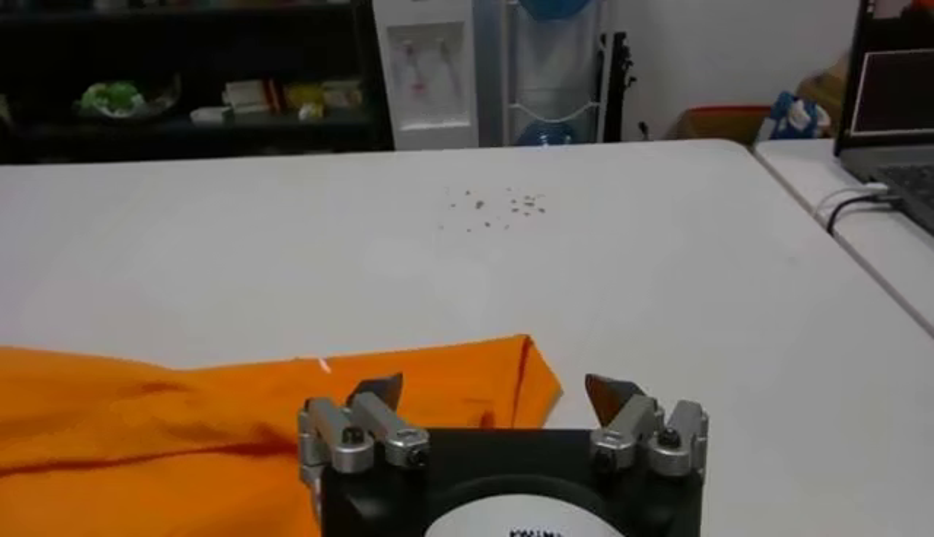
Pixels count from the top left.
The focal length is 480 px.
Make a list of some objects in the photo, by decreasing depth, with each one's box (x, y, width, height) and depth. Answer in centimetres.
1. black shelf: [0, 0, 393, 162], 187.5 cm
2. green vegetable: [80, 82, 63, 30], 171.7 cm
3. black laptop: [835, 0, 99, 233], 53.8 cm
4. orange cloth: [0, 336, 560, 201], 30.7 cm

